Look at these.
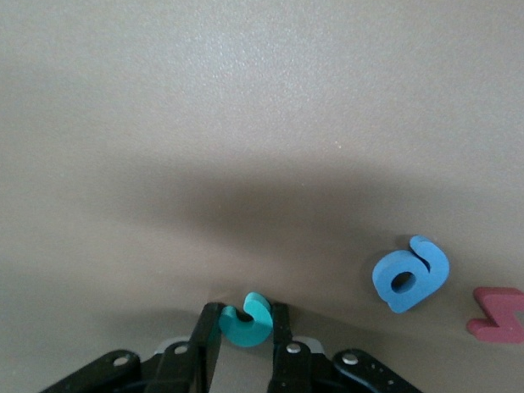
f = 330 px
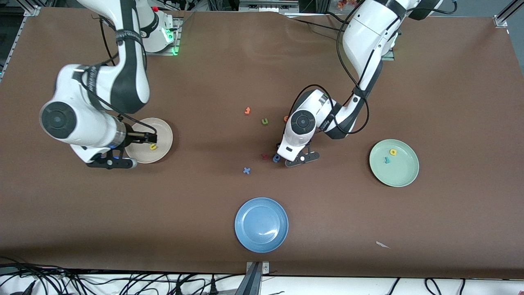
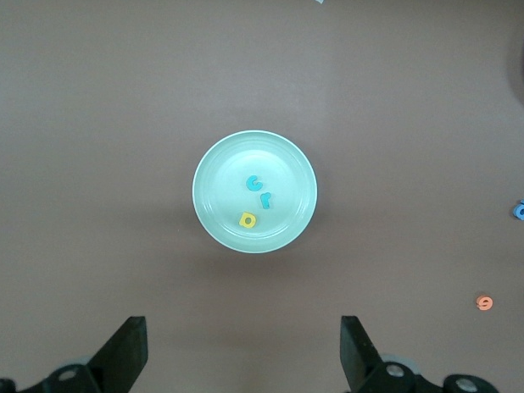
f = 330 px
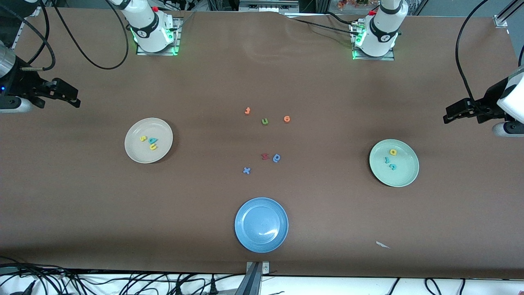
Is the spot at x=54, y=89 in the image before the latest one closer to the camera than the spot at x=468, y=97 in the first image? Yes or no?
no

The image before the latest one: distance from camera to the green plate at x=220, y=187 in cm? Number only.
53.7

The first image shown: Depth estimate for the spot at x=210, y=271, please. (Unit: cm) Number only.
15.5

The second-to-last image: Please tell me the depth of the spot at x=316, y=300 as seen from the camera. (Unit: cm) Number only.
57.7

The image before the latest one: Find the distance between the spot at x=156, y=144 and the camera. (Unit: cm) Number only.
53.0

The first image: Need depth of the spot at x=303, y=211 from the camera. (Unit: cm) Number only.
14.7

